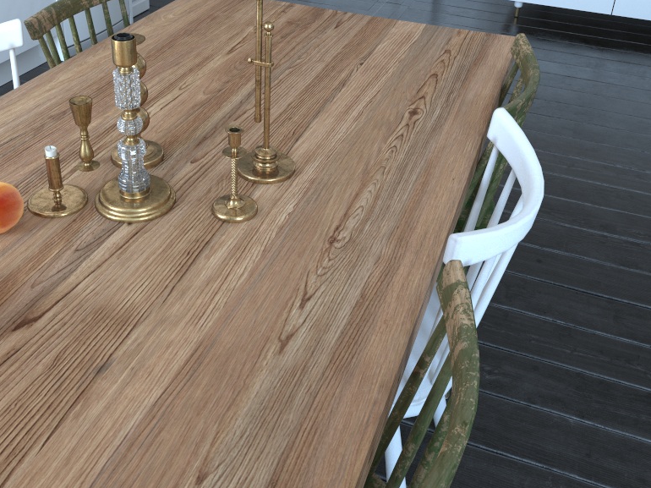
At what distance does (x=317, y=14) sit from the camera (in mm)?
2163

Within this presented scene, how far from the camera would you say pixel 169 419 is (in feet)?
3.03

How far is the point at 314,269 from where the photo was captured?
1172 millimetres

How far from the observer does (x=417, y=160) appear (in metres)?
1.47

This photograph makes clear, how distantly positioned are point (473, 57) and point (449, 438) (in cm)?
135

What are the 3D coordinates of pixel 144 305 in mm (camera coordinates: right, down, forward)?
(-261, 88, 1084)

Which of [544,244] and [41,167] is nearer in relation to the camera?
[41,167]

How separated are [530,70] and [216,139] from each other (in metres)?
0.72

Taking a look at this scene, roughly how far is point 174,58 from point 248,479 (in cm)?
124

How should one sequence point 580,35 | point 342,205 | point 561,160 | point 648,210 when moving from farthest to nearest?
point 580,35 > point 561,160 > point 648,210 > point 342,205

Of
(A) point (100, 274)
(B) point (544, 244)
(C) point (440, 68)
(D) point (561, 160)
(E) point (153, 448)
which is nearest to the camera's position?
(E) point (153, 448)

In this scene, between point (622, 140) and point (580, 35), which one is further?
point (580, 35)

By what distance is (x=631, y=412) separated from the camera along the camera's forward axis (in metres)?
1.95

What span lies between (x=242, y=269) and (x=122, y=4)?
1222mm

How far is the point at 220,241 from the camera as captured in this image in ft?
4.00

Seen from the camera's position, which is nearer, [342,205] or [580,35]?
[342,205]

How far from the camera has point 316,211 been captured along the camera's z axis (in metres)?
1.31

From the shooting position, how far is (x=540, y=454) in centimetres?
183

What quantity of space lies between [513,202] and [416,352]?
1.42 metres

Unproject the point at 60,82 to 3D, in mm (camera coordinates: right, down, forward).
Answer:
(-613, -370, 1667)

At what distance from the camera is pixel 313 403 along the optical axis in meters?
0.96

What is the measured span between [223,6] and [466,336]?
1569mm

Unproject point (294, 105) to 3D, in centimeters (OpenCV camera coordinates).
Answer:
(-7, -31, 165)
